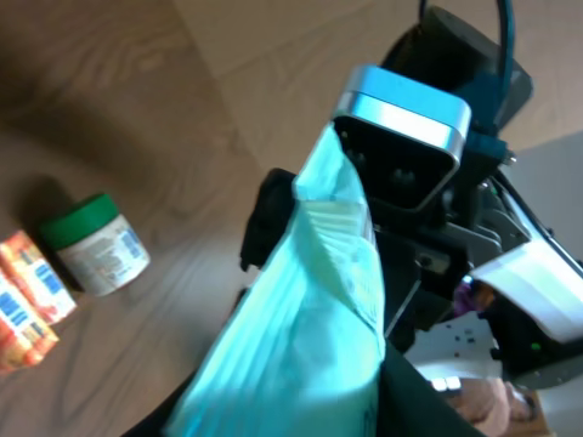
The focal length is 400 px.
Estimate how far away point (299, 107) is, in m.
0.89
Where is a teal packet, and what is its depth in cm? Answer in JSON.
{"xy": [283, 382], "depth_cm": 7.3}
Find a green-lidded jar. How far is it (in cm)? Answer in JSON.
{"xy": [92, 238], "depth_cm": 35.1}
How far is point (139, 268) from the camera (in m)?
0.38
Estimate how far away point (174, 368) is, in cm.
47.8
